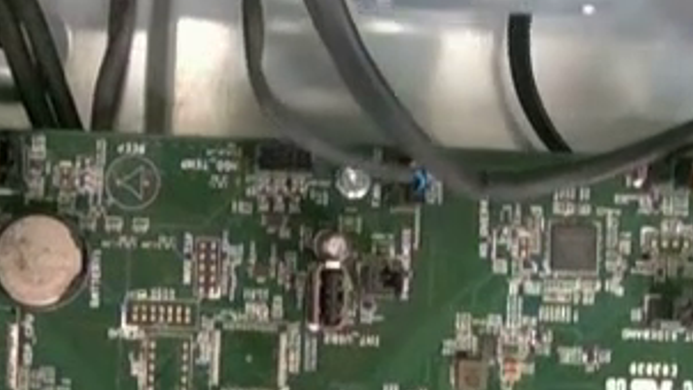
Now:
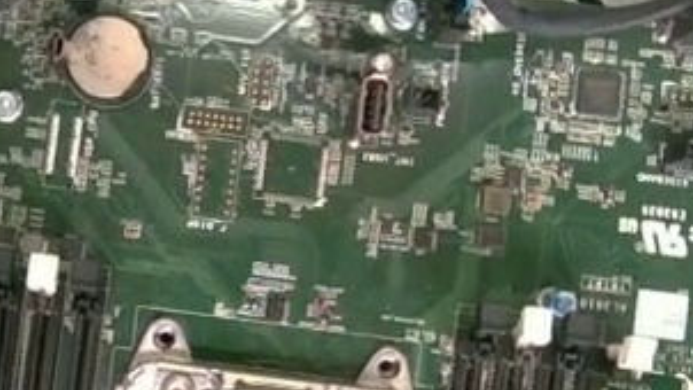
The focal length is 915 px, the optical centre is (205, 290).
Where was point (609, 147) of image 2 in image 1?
[588, 305]
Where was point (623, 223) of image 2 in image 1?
[610, 385]
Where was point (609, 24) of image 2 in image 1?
[577, 179]
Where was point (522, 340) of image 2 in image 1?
out of view
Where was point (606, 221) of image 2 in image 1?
[593, 385]
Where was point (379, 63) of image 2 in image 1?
[332, 247]
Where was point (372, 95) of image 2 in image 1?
[327, 283]
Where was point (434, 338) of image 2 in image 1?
out of view
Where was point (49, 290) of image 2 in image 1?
out of view
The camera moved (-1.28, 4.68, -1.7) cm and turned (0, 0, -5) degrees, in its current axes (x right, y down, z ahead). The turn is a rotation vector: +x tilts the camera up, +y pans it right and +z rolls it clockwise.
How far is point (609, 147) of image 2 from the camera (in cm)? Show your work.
In image 1: (588, 305)
Lens distortion: small
Corrected for the turn = (588, 305) rotated by (0, 0, 5) degrees = (585, 338)
Parallax in y = 338 − 147 = 191 px
Pixels from centre = 338 − 290 = 48 px
Depth = (focal length × move down − pixels from centre × move ahead) / parallax = (915 × 4.68 − 48 × (-1.7)) / 191 = (4282.2 − (-81.6)) / 191 = 4363.8 / 191 = 22.8 cm
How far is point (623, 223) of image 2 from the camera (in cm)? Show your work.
In image 1: (610, 385)
Lens distortion: small
Corrected for the turn = (610, 385) rotated by (0, 0, 5) degrees = (600, 420)
Parallax in y = 420 − 223 = 197 px
Pixels from centre = 420 − 290 = 130 px
Depth = (focal length × move down − pixels from centre × move ahead) / parallax = (915 × 4.68 − 130 × (-1.7)) / 197 = (4282.2 − (-221)) / 197 = 4503.2 / 197 = 22.9 cm
